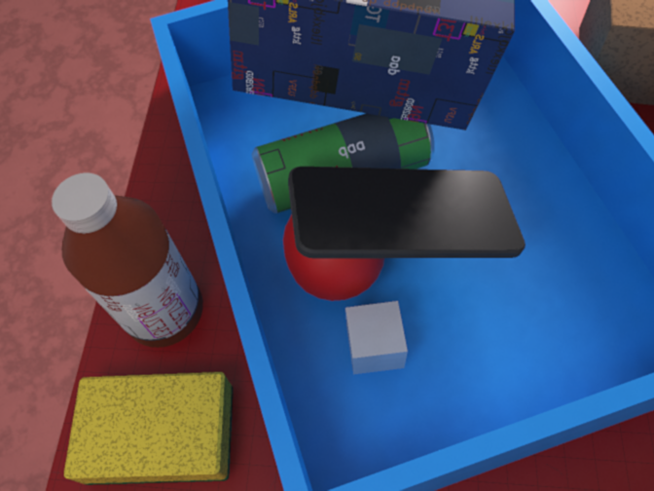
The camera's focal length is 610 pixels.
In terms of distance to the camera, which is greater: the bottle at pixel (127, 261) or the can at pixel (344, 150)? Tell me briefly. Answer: The can, I'd say.
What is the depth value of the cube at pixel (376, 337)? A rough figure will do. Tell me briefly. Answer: I'd estimate 39 cm.
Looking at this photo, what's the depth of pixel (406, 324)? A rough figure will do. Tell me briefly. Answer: About 43 cm from the camera.
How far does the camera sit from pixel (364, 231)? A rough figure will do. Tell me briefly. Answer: Roughly 38 cm from the viewpoint.
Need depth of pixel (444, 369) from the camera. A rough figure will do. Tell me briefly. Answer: It's 42 cm away.
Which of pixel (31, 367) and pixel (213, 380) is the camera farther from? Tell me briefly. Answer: Pixel (31, 367), I'd say.
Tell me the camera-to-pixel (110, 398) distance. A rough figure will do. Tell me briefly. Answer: Roughly 39 cm from the viewpoint.
